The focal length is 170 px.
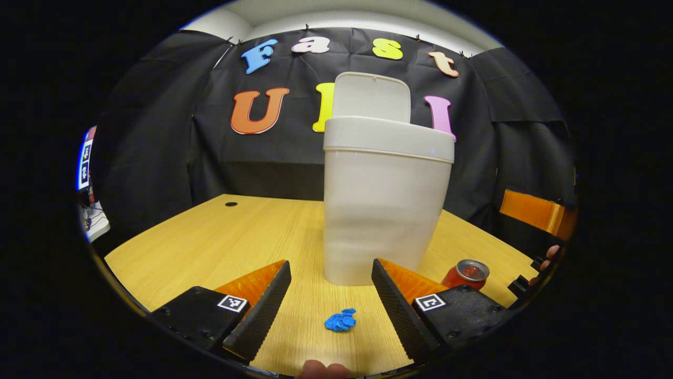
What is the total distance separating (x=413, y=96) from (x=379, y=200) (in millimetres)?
763

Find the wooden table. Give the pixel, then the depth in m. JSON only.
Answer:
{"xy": [211, 237], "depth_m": 0.320}

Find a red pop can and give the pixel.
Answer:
(467, 273)

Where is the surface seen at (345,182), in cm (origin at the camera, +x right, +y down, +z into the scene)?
(1.3, -1.4, 19.1)

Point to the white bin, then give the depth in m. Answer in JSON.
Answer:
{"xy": [384, 210], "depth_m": 0.201}

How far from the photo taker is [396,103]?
1.048 ft

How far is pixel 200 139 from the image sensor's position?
61.6cm

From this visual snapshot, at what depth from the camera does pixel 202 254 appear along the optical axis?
9.78 inches

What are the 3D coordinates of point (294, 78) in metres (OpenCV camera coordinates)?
(-0.190, -0.630, 0.614)

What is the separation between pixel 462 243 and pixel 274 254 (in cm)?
50.6

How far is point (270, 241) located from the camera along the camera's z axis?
355mm

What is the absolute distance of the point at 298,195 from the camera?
2.413ft

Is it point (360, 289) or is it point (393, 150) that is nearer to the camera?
point (393, 150)

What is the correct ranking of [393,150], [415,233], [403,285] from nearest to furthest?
[403,285], [393,150], [415,233]

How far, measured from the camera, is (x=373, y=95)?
31.3cm

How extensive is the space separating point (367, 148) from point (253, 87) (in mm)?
830

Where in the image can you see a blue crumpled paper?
(340, 320)

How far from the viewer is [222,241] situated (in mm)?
315

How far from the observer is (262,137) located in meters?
0.666

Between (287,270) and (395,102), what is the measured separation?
0.410 m

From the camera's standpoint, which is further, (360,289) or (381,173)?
(360,289)
